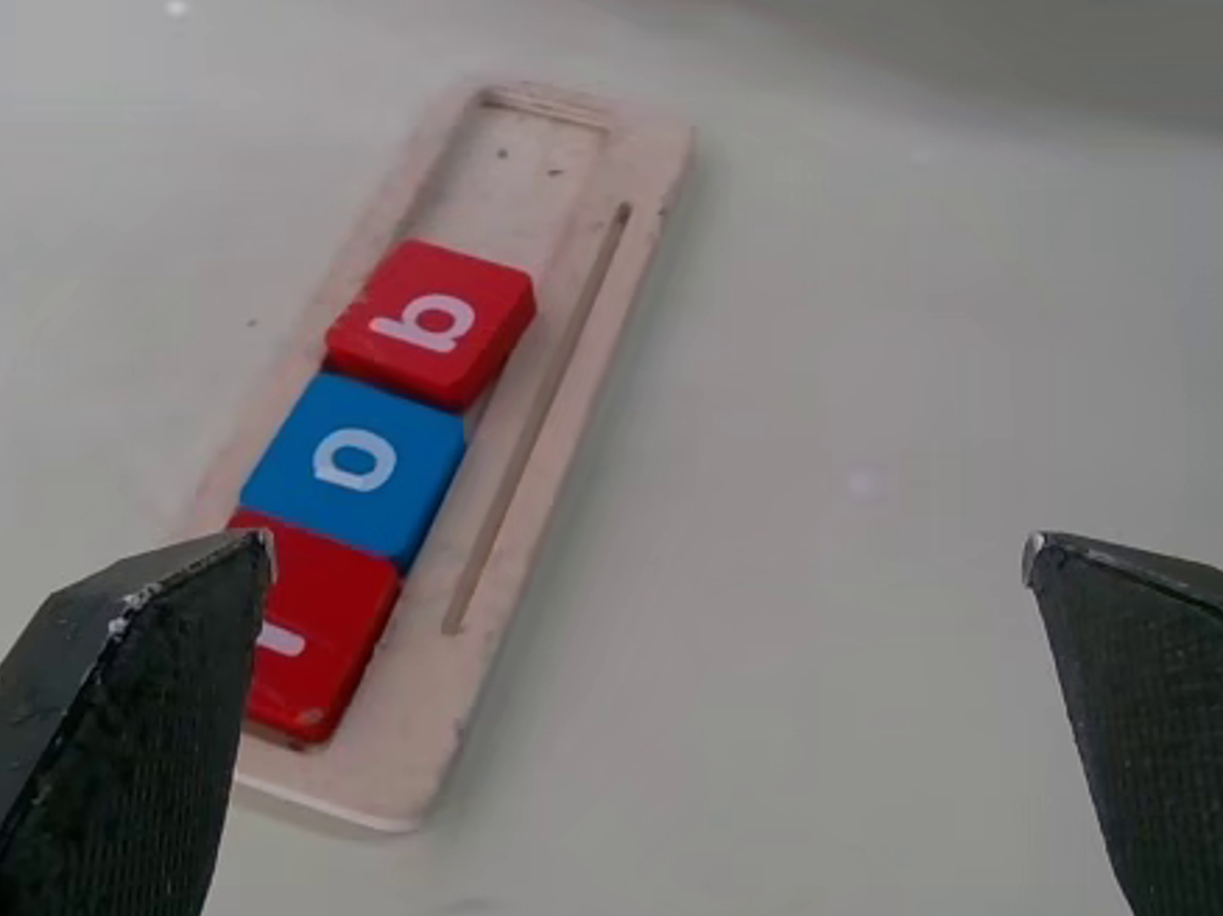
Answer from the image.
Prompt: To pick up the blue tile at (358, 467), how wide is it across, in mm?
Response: I'd estimate 31 mm.

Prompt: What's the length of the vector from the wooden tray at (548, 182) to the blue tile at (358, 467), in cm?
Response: Looks like 8.5 cm.

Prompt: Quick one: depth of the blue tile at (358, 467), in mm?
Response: About 190 mm.

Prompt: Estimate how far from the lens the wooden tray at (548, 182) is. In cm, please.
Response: 23.7 cm, roughly.

